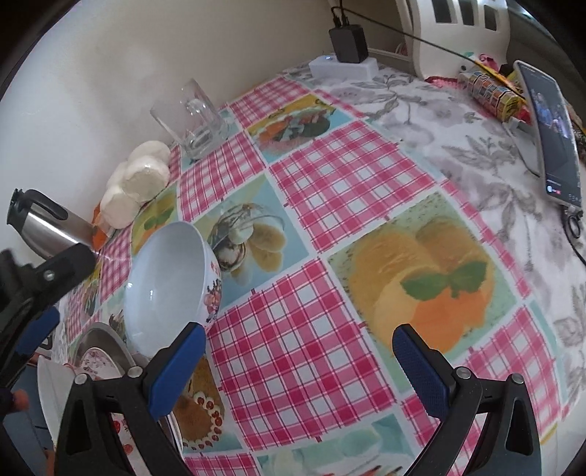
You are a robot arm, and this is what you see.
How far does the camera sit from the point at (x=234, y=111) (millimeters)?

About 341 mm

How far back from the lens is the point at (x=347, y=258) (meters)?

About 0.168 m

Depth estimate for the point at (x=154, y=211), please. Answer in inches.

About 11.7 in

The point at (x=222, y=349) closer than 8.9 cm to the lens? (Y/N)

N

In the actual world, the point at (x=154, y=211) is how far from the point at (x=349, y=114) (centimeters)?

About 31.4 cm

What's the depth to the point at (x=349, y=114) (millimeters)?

About 231 mm

